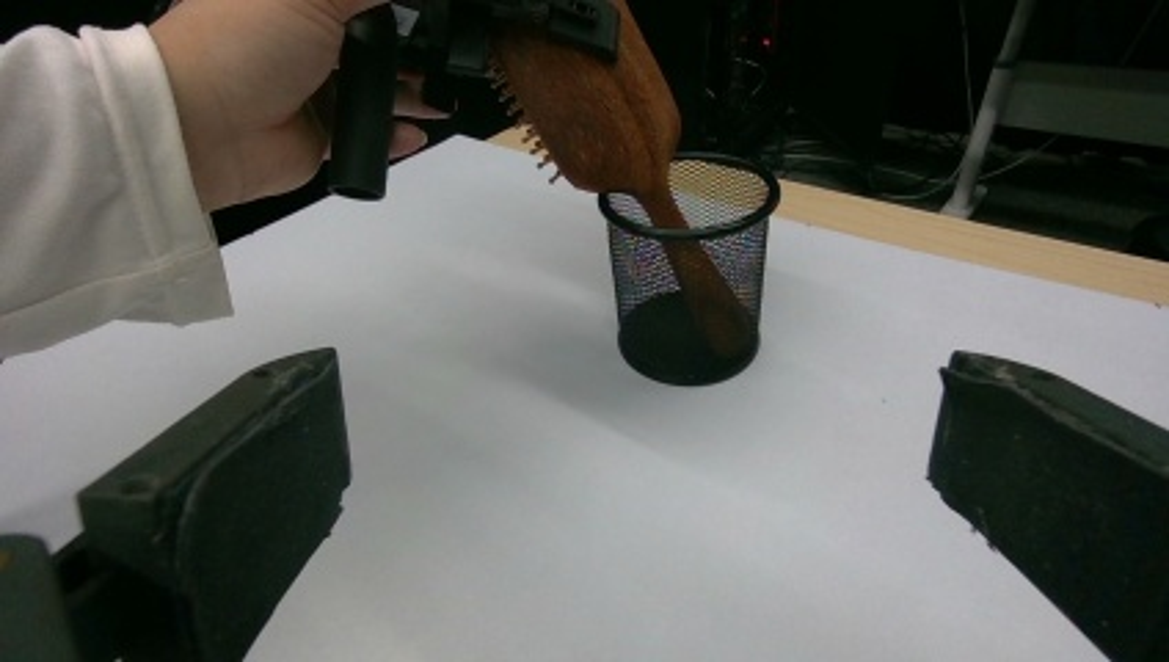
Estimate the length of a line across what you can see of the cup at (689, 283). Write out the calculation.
Real size ≈ 12.6 cm
Opposite edges: (689, 153), (689, 384)
Size in pixels = 384 − 153 = 231 px
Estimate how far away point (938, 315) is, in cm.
35.2
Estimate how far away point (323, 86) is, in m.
0.268
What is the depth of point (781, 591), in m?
0.238
